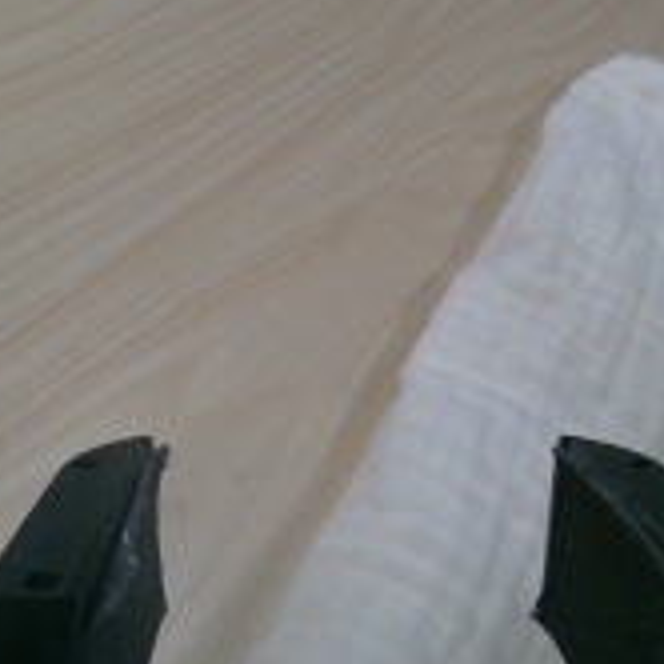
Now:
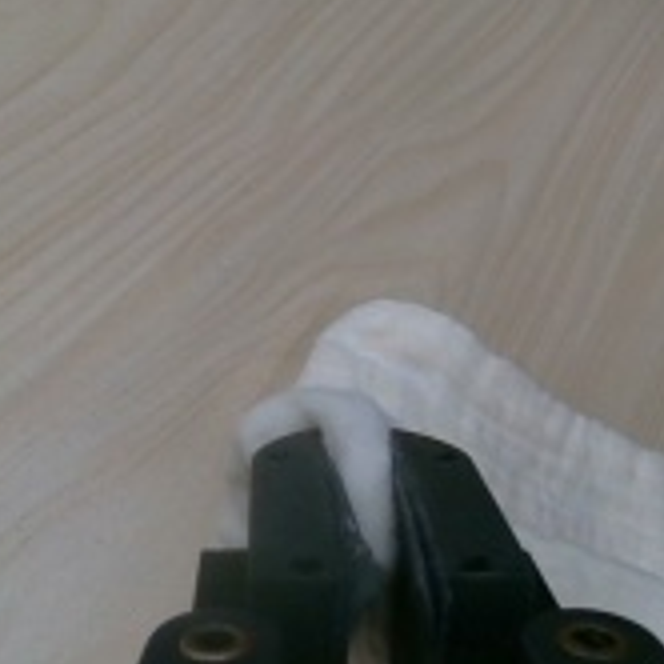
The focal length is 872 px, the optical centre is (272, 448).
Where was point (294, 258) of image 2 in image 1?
[418, 125]
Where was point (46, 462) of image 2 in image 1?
[219, 256]
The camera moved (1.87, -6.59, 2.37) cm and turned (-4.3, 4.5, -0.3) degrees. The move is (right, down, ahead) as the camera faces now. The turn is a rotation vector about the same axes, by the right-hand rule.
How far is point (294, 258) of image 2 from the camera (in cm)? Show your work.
Match in image 1: (418, 125)
Lens distortion: small
Without the rotation = (418, 125) rotated by (4.3, -4.5, 0.3) degrees = (354, 53)
Parallax in y = 53 − 258 = -205 px
Pixels from centre = 53 − 448 = -395 px
Depth = (focal length × move down − pixels from centre × move ahead) / parallax = (872 × (-6.59) − (-395) × 2.37) / (-205) = (-5746.48 − (-936.15)) / (-205) = -4810.33 / (-205) = 23.5 cm
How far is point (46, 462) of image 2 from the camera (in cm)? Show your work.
Match in image 1: (219, 256)
Lens distortion: small
Without the rotation = (219, 256) rotated by (4.3, -4.5, 0.3) degrees = (149, 184)
Parallax in y = 184 − 462 = -278 px
Pixels from centre = 184 − 448 = -264 px
Depth = (focal length × move down − pixels from centre × move ahead) / parallax = (872 × (-6.59) − (-264) × 2.37) / (-278) = (-5746.48 − (-625.68)) / (-278) = -5120.8 / (-278) = 18.4 cm
